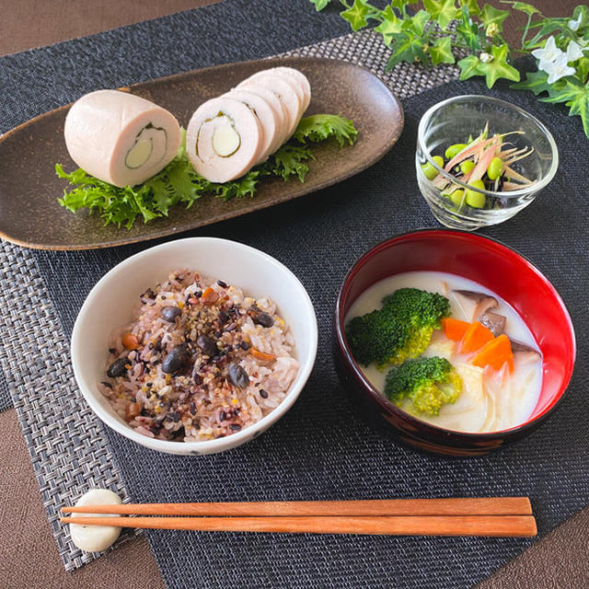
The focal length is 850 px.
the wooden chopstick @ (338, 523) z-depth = 396 millimeters
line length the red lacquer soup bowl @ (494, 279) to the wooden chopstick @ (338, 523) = 150 millimeters
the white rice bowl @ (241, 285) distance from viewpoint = 439 millimeters
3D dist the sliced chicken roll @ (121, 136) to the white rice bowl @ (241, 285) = 117 millimeters
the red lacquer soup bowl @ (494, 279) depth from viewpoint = 446 millimeters
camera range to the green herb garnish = 513 millimeters
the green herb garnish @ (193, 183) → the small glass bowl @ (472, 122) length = 174 millimeters
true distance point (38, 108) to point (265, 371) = 271 millimeters
